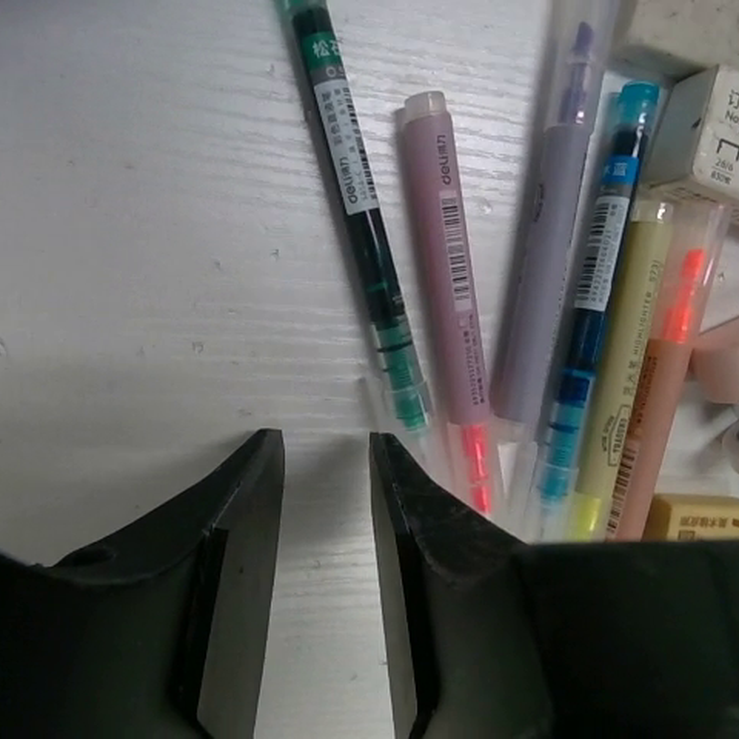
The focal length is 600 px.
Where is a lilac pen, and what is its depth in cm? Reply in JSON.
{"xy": [430, 165], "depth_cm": 14.6}
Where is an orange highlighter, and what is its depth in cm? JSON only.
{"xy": [701, 224], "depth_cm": 16.2}
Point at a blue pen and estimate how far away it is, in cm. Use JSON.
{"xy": [639, 96], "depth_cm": 15.4}
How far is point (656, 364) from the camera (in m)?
0.165
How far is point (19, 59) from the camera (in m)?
0.128
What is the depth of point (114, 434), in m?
0.142
